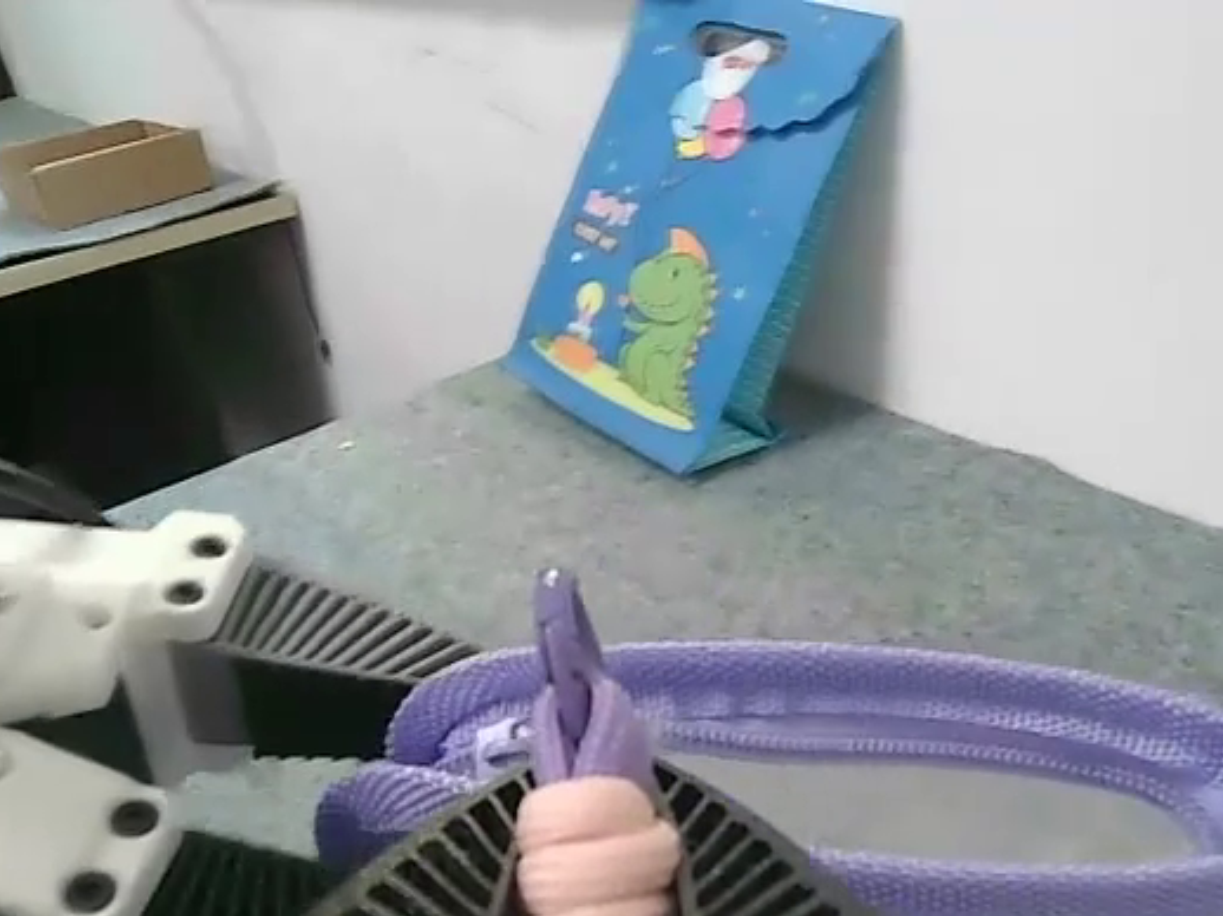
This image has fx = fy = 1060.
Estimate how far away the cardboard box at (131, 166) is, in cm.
111.2
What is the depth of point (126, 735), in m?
0.156
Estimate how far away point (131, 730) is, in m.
0.156
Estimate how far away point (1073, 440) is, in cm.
57.6
